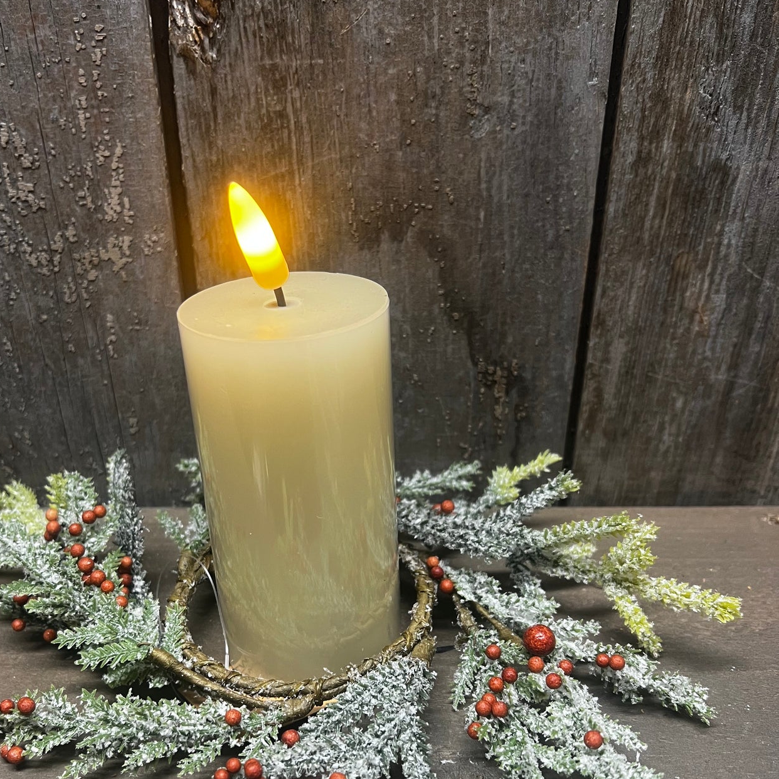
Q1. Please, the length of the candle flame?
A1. It measures roughly 4.3 centimeters.

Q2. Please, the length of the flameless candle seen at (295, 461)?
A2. It measures roughly 18.4 centimeters.

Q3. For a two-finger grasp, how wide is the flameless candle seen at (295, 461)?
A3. I'd say 7.1 centimeters.

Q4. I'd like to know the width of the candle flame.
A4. I'd put it at 1.3 centimeters.

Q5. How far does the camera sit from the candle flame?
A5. Close to 39.7 centimeters.

